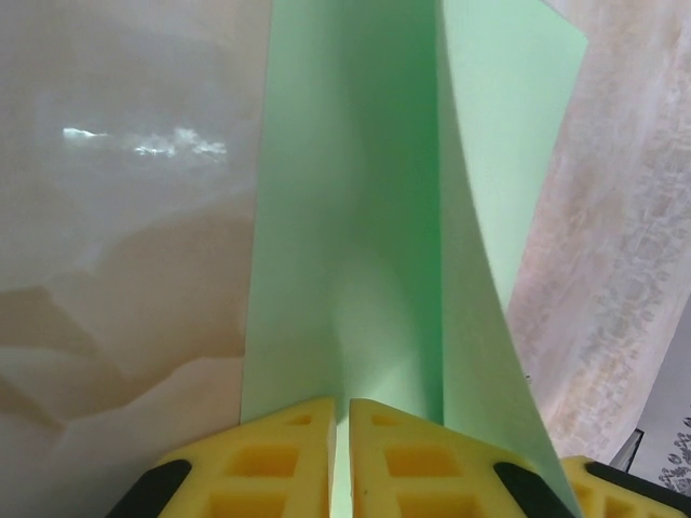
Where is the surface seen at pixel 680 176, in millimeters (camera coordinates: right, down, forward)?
(211, -53, 258)

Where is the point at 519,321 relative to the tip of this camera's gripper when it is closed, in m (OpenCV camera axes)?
(0.065, -0.013, 0.060)

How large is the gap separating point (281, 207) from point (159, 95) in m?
0.025

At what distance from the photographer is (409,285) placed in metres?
0.100

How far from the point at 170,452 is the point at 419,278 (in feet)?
0.209

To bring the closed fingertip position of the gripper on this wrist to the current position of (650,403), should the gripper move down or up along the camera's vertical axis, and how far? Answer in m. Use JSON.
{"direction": "down", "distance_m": 0.163}

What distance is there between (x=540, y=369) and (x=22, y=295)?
0.631ft

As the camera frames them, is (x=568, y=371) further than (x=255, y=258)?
Yes

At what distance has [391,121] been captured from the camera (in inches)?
3.17

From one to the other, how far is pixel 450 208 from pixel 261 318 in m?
0.054

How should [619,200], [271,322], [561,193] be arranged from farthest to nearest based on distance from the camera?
[619,200], [561,193], [271,322]

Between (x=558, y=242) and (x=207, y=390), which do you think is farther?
(x=558, y=242)

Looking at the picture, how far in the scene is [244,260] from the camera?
0.068m

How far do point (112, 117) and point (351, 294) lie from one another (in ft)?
0.176

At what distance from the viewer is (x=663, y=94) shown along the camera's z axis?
0.184m

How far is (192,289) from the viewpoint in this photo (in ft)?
0.208

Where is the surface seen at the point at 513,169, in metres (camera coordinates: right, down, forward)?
(0.048, -0.025, 0.116)

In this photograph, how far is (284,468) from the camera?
0.234 ft

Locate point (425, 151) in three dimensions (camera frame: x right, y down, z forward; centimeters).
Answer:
(1.9, -2.4, 9.0)

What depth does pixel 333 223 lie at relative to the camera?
78mm

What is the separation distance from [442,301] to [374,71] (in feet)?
0.200

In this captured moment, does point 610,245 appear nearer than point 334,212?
No

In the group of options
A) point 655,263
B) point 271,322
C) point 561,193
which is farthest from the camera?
point 655,263

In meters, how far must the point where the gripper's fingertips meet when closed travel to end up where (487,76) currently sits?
0.083

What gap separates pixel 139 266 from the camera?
0.187 ft

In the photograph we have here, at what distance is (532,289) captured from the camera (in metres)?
0.152

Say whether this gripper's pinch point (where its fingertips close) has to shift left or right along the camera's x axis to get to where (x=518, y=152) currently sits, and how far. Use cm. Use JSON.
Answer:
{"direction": "right", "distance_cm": 4.8}
